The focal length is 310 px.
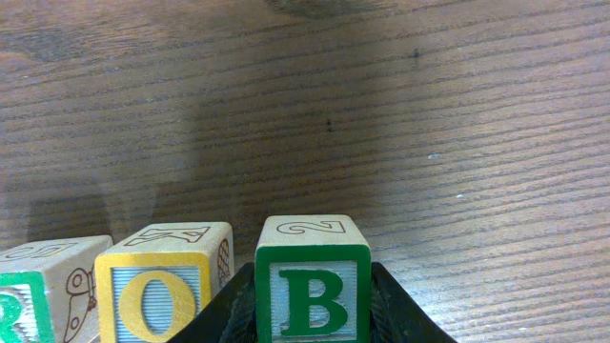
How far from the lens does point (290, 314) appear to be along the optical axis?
0.077 metres

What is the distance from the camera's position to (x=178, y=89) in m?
0.104

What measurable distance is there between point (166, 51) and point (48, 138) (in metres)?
0.050

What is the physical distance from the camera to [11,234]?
0.349 ft

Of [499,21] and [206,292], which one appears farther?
[499,21]

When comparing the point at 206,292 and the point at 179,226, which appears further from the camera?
the point at 179,226

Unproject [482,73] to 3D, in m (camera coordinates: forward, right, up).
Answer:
(0.108, 0.061, 0.034)

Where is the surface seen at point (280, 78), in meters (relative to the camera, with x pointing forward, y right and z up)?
(0.105, -0.009, 0.032)

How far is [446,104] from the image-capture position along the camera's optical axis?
108 millimetres

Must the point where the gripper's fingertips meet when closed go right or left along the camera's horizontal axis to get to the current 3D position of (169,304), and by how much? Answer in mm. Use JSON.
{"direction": "left", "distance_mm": 35}

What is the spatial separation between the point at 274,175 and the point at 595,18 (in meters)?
0.124

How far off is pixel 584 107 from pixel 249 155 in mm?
121

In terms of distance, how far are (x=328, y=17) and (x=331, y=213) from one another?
0.067 m

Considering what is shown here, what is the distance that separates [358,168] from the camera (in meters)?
0.109

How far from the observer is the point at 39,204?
106 mm

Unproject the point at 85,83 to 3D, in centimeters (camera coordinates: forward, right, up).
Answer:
(10.2, -7.4, 3.0)

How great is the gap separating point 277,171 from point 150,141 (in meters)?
0.045

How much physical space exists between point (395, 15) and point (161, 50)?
7.9 cm

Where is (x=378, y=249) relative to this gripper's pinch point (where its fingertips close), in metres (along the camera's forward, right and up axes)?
(0.017, 0.027, 0.006)

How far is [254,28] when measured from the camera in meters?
0.103

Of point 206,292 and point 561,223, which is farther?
point 561,223

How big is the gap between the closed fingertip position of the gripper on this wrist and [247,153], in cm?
4.6

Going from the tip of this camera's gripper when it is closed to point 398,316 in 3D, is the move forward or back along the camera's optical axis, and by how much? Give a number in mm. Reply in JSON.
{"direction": "back", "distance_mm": 30}

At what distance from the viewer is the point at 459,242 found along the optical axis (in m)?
0.113

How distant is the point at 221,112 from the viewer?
0.346 ft
